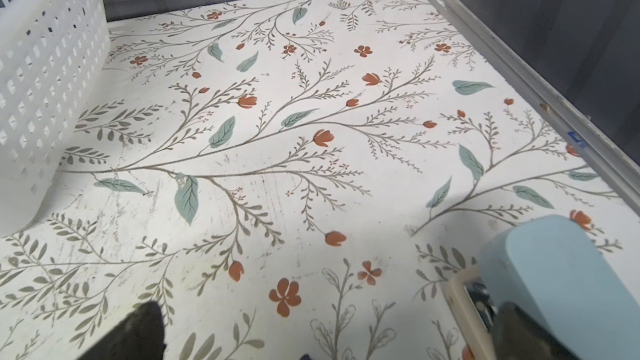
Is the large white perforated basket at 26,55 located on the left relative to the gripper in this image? yes
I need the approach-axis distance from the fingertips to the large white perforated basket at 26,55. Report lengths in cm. The large white perforated basket at 26,55: 11.5cm.
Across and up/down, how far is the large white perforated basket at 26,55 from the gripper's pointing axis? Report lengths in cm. Shift 16.7cm to the left and 4.1cm up.
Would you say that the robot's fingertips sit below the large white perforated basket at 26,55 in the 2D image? Yes.
